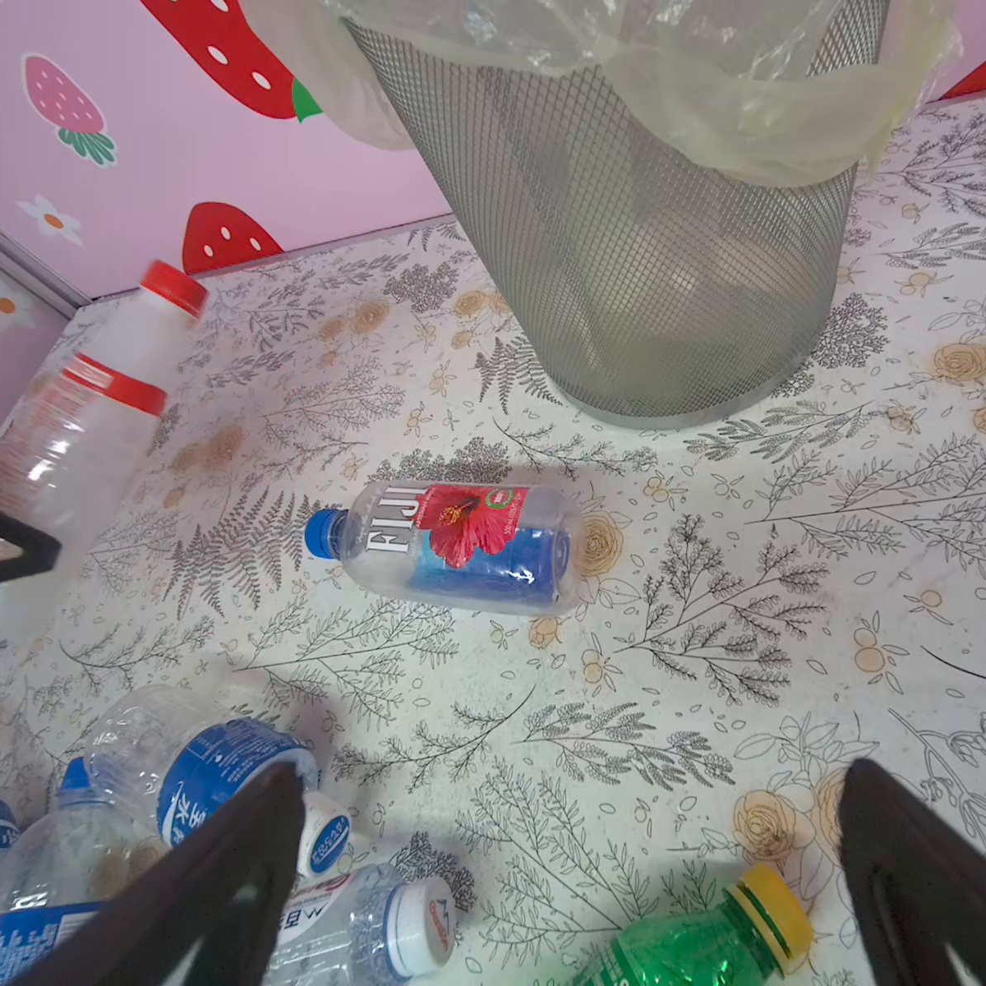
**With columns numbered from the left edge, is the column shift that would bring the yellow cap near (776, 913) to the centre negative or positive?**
Negative.

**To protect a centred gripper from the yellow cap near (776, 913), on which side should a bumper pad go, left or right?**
Right.

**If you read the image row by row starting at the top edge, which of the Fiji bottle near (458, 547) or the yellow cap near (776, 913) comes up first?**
The Fiji bottle.

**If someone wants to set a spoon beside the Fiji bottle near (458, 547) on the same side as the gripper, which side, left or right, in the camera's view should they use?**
Right.

